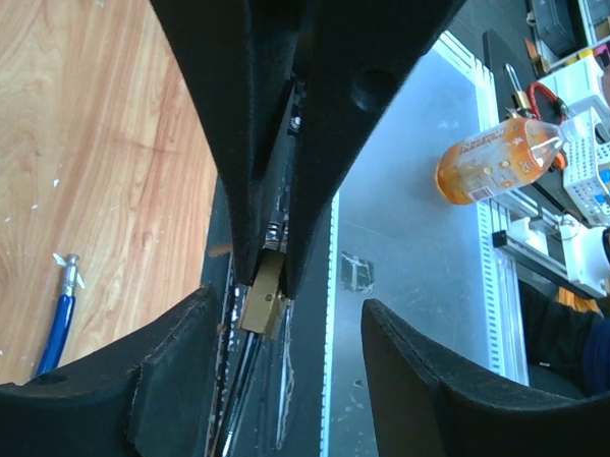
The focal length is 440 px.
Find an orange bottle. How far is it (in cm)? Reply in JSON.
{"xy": [499, 160], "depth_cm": 62.2}
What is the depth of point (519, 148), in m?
0.601
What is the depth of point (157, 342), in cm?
9.6
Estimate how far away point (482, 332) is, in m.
0.691
